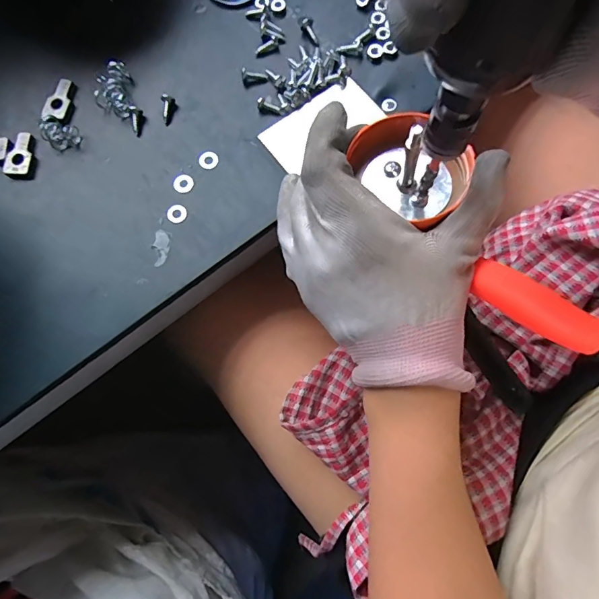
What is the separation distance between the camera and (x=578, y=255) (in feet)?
0.955

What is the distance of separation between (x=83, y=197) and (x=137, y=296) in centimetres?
8.0

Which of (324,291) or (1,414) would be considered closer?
(324,291)

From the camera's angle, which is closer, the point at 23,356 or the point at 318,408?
the point at 23,356

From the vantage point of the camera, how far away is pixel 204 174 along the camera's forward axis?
0.283 meters

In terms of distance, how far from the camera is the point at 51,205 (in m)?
0.284

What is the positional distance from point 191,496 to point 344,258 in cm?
54.2

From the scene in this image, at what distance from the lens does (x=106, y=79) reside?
29.2cm

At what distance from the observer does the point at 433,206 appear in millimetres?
227

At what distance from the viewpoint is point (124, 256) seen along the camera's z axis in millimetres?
274

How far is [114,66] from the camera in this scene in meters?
0.293

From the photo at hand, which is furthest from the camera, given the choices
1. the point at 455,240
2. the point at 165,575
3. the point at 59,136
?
the point at 165,575

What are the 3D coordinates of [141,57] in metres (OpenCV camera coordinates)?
(-0.113, -0.173, 0.310)

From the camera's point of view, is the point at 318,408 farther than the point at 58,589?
No

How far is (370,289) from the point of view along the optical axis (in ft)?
0.651

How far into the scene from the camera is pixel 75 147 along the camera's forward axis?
0.293 m

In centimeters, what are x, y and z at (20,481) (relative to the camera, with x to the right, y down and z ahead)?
(-26.4, 17.2, 41.0)

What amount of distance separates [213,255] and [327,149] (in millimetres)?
107

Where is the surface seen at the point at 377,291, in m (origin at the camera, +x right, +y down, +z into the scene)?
(0.035, -0.004, 0.198)

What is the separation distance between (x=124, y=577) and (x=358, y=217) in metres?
0.406

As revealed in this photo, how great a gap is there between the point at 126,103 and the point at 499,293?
26.1cm

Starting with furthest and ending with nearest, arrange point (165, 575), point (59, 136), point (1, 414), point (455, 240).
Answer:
point (165, 575), point (59, 136), point (1, 414), point (455, 240)

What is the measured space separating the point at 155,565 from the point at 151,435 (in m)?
0.252
